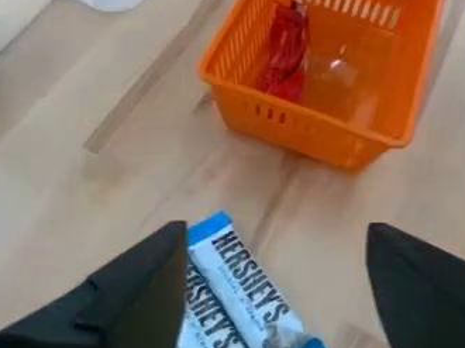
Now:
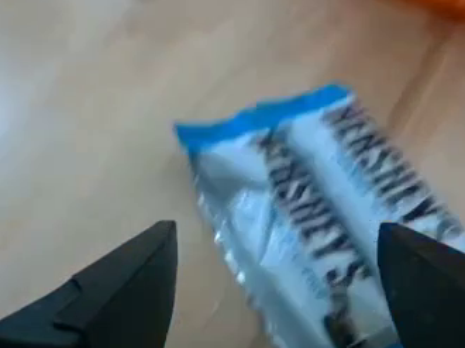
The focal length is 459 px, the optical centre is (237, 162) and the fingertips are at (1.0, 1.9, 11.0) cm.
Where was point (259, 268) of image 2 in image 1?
[178, 343]
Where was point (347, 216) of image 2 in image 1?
[226, 306]
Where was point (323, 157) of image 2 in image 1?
[212, 269]
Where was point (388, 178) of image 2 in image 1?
[250, 279]
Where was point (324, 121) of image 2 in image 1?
[213, 245]
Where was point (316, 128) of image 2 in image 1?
[208, 250]
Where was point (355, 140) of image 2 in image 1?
[231, 257]
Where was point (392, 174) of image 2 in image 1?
[252, 276]
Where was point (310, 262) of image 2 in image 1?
[205, 337]
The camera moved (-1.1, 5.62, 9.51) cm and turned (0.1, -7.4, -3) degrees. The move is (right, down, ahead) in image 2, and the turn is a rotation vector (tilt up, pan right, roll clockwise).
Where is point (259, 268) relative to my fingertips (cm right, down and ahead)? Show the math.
Match in image 1: (178, 343)
Lens distortion: small
Corrected for the turn = (178, 343) rotated by (-0.1, 7.4, 3) degrees = (228, 340)
Parallax in y = 340 − 268 = 72 px
Pixels from centre = 340 − 162 = 178 px
Depth = (focal length × move down − pixels from centre × move ahead) ÷ parallax = (459 × 5.62 − 178 × 9.51) ÷ 72 = (2579.58 − 1692.78) ÷ 72 = 886.8 ÷ 72 = 12.3 cm
Right of the camera = (x − centre x) × depth ÷ focal length = (259 − 237) × 12.3 ÷ 459 = 0.6 cm
Down from the camera = (y − centre y) × depth ÷ focal length = (268 − 162) × 12.3 ÷ 459 = 2.8 cm
From the fingertips = (right, down, depth) − fingertips = (0.6, 2.8, 12.3) − (1.0, 1.9, 11.0) = (-0.4, 0.9, 1.3) cm
If I closed now, would that point be between the fingertips? maybe
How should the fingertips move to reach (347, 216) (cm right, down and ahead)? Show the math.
Match in image 1: (226, 306)
Lens distortion: small
Corrected for the turn = (226, 306) rotated by (-0.1, 7.4, 3) degrees = (278, 308)
Parallax in y = 308 − 216 = 92 px
Pixels from centre = 308 − 162 = 146 px
Depth = (focal length × move down − pixels from centre × move ahead) ÷ parallax = (459 × 5.62 − 146 × 9.51) ÷ 92 = (2579.58 − 1388.46) ÷ 92 = 1191.12 ÷ 92 = 12.9 cm
Right of the camera = (x − centre x) × depth ÷ focal length = (347 − 237) × 12.9 ÷ 459 = 3.1 cm
Down from the camera = (y − centre y) × depth ÷ focal length = (216 − 162) × 12.9 ÷ 459 = 1.5 cm
From the fingertips = (right, down, depth) − fingertips = (3.1, 1.5, 12.9) − (1.0, 1.9, 11.0) = (2.1, -0.4, 1.9) cm
If I closed now, would that point be between the fingertips? no
